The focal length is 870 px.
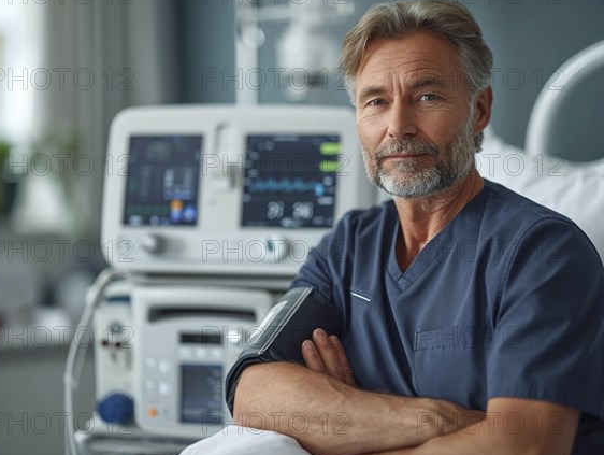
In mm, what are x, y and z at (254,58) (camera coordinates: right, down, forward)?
(-153, -539, 2781)

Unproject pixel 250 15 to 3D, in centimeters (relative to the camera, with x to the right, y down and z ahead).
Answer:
(-16, -65, 267)

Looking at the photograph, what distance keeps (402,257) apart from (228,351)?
1.93ft

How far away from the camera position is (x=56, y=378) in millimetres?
2540

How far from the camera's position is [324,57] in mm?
2487

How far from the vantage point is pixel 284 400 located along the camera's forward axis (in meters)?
1.32

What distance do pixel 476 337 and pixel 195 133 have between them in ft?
3.17

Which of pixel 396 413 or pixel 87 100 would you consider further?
pixel 87 100

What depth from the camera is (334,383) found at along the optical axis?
132cm

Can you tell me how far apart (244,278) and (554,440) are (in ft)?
3.26

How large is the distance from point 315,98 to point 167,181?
2.65 ft

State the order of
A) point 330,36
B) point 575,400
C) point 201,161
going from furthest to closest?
point 330,36, point 201,161, point 575,400

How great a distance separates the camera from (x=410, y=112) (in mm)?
1422

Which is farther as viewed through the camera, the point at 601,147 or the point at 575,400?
the point at 601,147

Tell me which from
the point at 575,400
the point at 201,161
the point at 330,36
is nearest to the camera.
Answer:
the point at 575,400

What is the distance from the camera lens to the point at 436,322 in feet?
4.46

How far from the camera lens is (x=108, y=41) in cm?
296

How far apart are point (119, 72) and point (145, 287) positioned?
3.97ft

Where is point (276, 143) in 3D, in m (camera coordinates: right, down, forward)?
(-0.06, -0.19, 1.98)

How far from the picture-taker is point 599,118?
80.6 inches

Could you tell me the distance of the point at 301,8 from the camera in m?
2.42

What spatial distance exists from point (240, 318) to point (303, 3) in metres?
0.95

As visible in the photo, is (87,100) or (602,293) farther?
(87,100)
